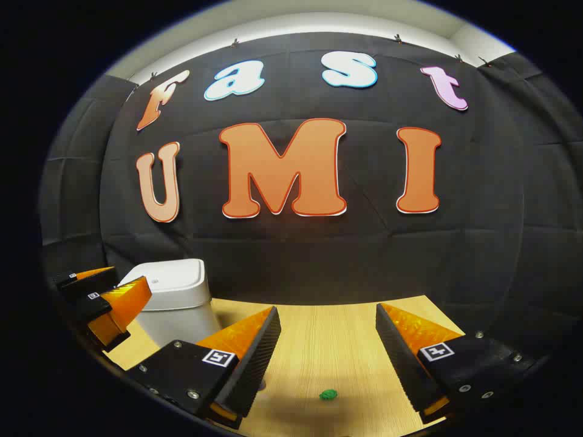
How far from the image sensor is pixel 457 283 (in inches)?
20.63

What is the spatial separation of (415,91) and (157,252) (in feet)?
3.801

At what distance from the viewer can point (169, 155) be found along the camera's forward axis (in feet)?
1.897

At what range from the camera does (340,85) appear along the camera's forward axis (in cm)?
48.8

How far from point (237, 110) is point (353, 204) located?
1.702ft

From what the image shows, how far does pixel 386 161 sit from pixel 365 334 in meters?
0.573

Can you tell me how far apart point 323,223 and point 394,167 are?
0.962 ft

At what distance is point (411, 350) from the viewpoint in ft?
0.208

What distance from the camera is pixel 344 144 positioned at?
1.701 ft

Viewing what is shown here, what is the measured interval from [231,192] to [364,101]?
0.535 m

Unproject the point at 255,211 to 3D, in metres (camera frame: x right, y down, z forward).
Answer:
(-0.110, -0.024, 0.582)

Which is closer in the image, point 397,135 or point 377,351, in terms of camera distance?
point 377,351

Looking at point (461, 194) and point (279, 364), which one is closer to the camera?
point (279, 364)

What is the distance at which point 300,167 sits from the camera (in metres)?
0.542

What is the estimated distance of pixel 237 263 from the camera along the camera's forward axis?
0.624 meters

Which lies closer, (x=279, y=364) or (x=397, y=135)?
(x=279, y=364)

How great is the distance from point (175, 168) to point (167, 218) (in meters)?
0.199

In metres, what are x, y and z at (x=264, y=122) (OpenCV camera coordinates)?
(-0.094, -0.336, 0.539)

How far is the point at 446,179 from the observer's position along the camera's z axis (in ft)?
1.590

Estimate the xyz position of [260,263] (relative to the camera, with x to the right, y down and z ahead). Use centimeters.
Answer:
(-10.4, 16.4, 61.1)

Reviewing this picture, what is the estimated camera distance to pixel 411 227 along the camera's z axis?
0.529 m
